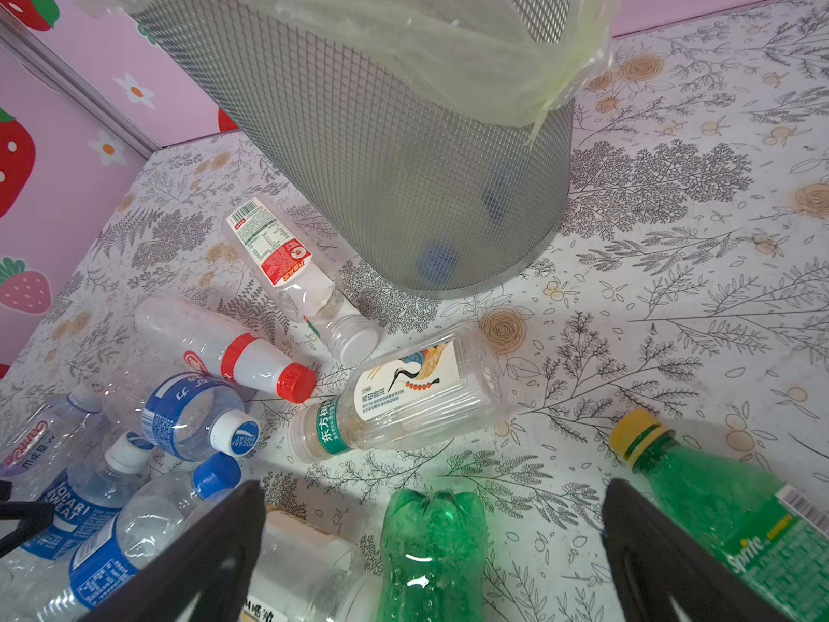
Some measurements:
Query: Suppose a light puff of air blows the green bottle at (431, 549) slightly toward the camera's left. Do the green bottle at (431, 549) and the red-capped bottle at (232, 350) end up further apart or closer together?
A: closer together B: further apart
Result: A
Query: If this photo were flipped vertically, which side of the red-capped bottle at (232, 350) would the white-labelled bottle at (410, 392) appear on, right or left?
A: right B: left
Result: A
